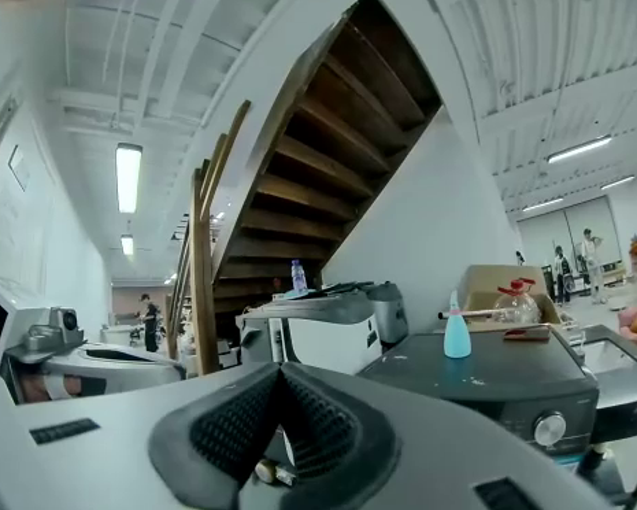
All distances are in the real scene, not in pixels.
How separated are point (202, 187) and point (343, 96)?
136.5 centimetres

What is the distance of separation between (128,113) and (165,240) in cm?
326.8

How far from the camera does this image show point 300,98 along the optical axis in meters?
0.96

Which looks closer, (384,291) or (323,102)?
(323,102)

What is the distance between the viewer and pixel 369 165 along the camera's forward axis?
175.3 cm

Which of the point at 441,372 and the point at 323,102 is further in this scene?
the point at 323,102

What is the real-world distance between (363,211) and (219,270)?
1.51m

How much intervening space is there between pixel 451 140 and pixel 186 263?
2.90 m

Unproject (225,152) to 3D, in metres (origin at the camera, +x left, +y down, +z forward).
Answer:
(0.666, -0.762, 1.327)

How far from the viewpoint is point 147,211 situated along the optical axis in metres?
2.43

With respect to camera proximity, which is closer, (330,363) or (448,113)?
(330,363)

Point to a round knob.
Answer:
(551,428)

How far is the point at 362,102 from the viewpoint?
4.009 feet

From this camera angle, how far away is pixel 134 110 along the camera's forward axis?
862 millimetres

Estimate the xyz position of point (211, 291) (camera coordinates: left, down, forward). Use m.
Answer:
(0.887, 0.306, 1.558)

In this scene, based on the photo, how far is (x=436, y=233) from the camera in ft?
5.70

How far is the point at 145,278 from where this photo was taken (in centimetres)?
422.3

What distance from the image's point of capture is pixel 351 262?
7.322 feet
